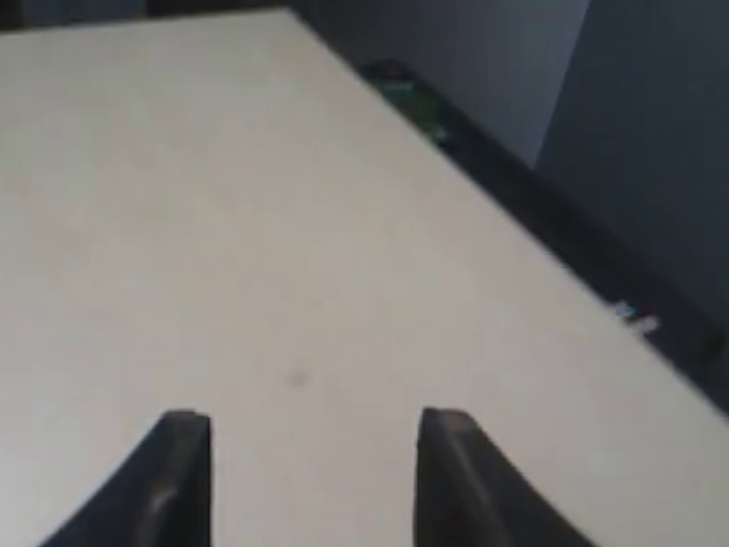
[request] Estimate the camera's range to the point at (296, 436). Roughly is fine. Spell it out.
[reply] Forty-two centimetres
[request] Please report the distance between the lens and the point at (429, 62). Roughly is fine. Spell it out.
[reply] One hundred twenty-four centimetres
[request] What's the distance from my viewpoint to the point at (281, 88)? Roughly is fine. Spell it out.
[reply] Sixty-nine centimetres
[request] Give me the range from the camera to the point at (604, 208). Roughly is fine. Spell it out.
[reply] Ninety-eight centimetres
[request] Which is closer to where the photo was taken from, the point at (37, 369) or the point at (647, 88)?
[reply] The point at (37, 369)
